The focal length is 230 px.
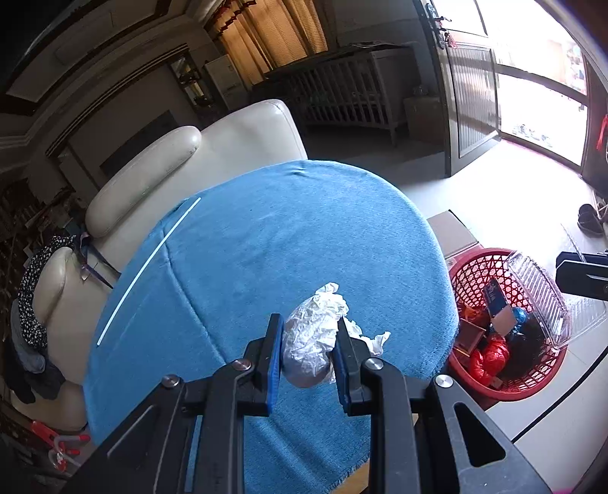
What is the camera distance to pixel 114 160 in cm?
298.1

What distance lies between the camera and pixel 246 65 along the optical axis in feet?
9.721

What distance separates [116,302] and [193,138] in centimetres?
58.4

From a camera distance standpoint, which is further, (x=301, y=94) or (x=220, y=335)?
(x=301, y=94)

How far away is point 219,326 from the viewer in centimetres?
32.8

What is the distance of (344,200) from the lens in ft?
1.372

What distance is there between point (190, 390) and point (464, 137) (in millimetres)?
1706

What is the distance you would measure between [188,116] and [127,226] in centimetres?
425.4

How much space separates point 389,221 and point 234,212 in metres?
0.366

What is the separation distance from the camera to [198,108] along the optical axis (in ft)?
11.583

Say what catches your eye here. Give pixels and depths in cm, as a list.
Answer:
- crumpled white tissue [314, 336]: 9.7 cm
- thin white stick [141, 270]: 55.6 cm
- table [274, 243]: 40.7 cm

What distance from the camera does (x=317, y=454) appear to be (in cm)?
17.4

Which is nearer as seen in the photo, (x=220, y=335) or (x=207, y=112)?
(x=220, y=335)

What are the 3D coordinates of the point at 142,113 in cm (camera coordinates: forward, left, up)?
(293.1, 302.6, 278.2)

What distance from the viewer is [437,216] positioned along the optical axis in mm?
528

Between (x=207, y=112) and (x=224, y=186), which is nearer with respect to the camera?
(x=224, y=186)

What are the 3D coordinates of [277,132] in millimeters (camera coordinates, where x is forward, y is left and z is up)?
(794, 98, 492)

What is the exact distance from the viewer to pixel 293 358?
90 millimetres
